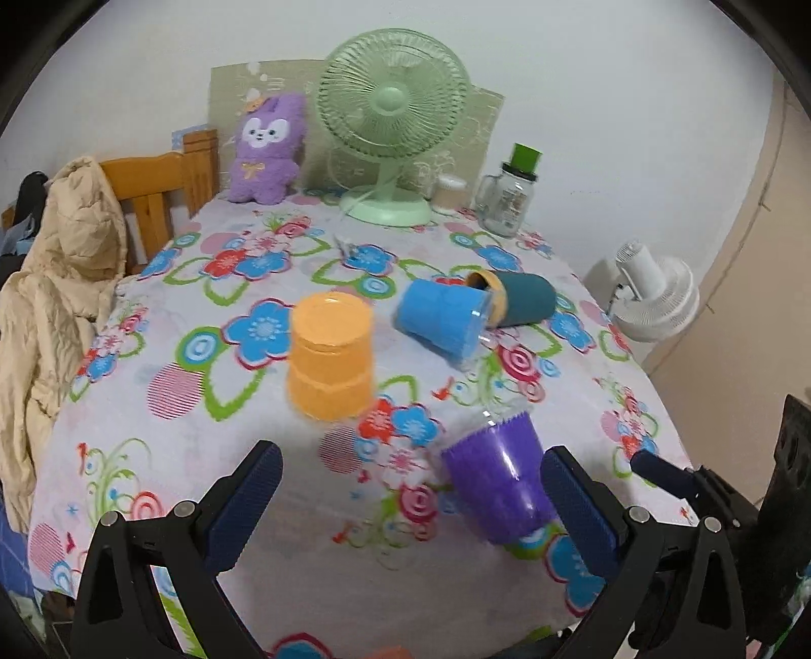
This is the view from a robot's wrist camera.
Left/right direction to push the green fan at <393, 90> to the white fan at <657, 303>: right.
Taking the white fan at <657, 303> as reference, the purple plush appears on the left side in the photo.
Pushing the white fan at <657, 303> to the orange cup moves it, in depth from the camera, closer
